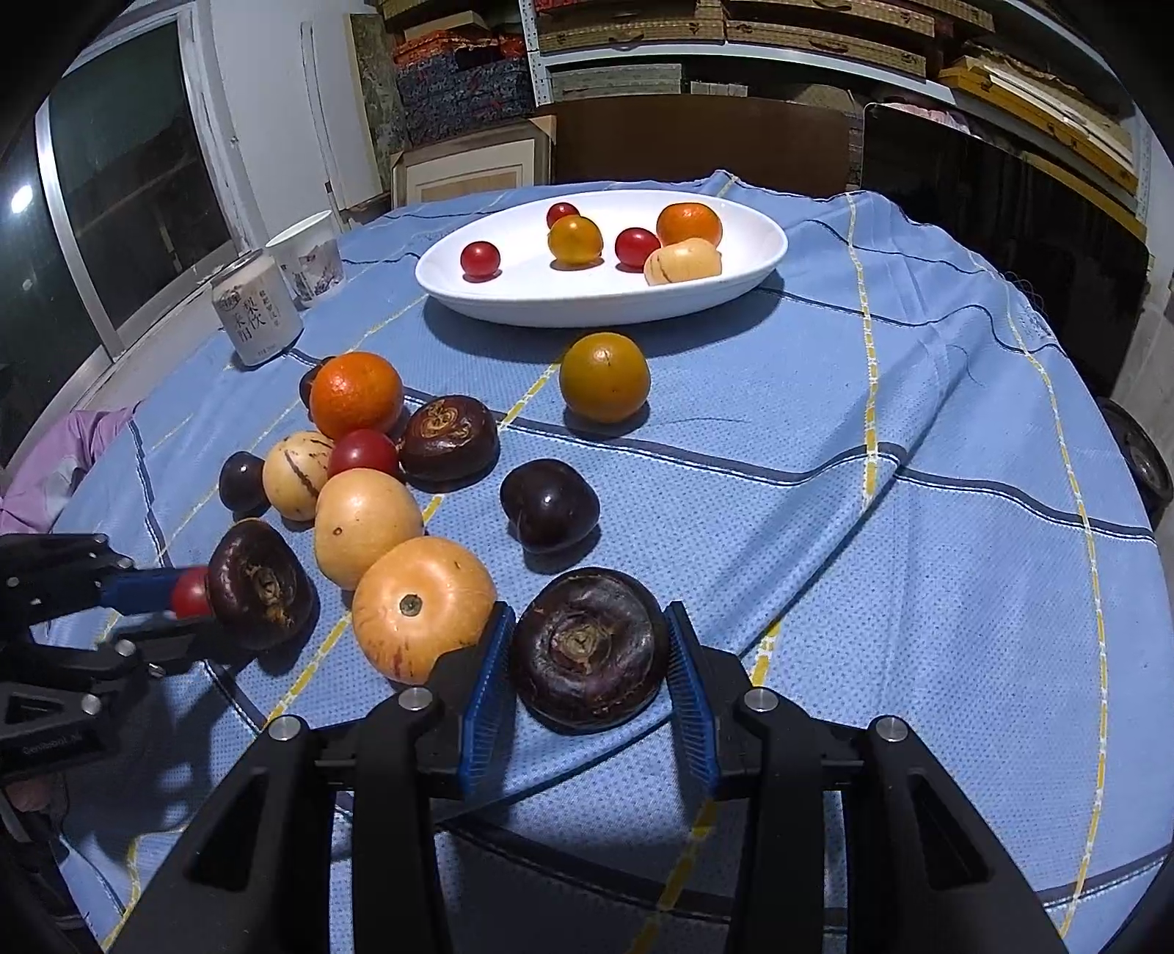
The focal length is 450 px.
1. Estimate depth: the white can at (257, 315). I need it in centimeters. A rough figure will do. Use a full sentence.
The estimated depth of the white can at (257, 315) from the camera is 26 centimeters.
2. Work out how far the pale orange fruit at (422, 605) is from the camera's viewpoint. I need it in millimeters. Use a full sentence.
Along the camera's viewing axis, the pale orange fruit at (422, 605) is 111 millimeters out.
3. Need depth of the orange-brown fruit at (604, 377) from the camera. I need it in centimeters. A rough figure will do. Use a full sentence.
The orange-brown fruit at (604, 377) has a depth from the camera of 17 centimeters.
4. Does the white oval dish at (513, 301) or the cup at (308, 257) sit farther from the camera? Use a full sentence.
Measured from the camera, the farther of the white oval dish at (513, 301) and the cup at (308, 257) is the cup.
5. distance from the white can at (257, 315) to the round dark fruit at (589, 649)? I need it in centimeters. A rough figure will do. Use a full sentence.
Measured point to point, the white can at (257, 315) and the round dark fruit at (589, 649) are 36 centimeters apart.
